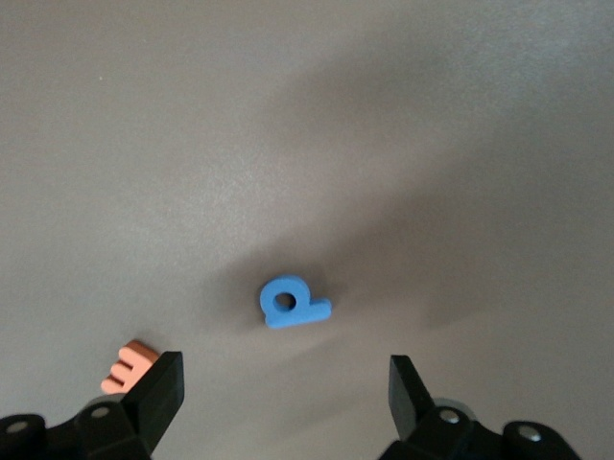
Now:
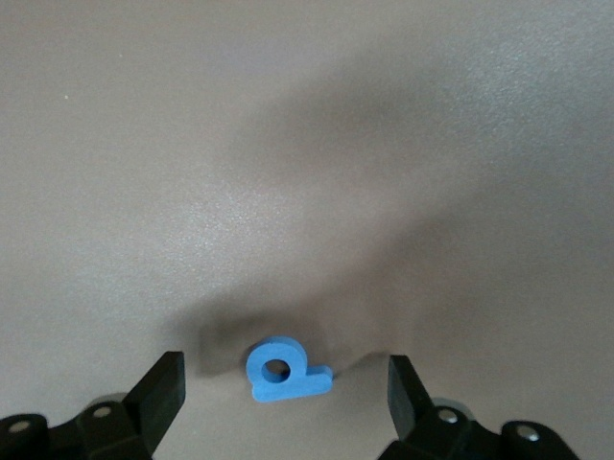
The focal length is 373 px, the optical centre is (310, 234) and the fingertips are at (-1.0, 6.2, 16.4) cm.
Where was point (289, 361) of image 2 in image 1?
[295, 294]
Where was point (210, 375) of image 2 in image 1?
[229, 310]
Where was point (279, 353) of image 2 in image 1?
[287, 287]
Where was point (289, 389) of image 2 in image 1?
[295, 317]
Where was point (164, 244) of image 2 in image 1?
[188, 202]
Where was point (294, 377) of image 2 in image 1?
[299, 307]
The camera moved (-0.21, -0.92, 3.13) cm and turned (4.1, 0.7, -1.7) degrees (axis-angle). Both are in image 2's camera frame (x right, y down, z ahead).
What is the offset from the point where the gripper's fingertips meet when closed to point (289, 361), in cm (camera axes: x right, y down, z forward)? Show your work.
Same point in image 1: (295, 294)
Lens distortion: small
Without the rotation = (295, 294) rotated by (-4.1, -0.7, 1.7) degrees = (288, 321)
Shift in y = 321 - 361 = -40 px
Pixels from centre = 321 - 234 = 87 px
Depth = (focal length * move down - pixels from centre * move ahead) / shift = (373 * (-0.92) - 87 * 3.13) / (-40) = (-343.16 - 272.31) / (-40) = -615.47 / (-40) = 15.4 cm
Right of the camera = (x - centre x) * depth / focal length = (289 - 310) * 15.4 / 373 = -0.9 cm
Down from the camera = (y - centre y) * depth / focal length = (361 - 234) * 15.4 / 373 = 5.2 cm
From the fingertips = (right, down, depth) - fingertips = (-0.9, 5.2, 15.4) - (-1.0, 6.2, 16.4) = (0.1, -1.0, -1.0) cm
Between the fingers? maybe
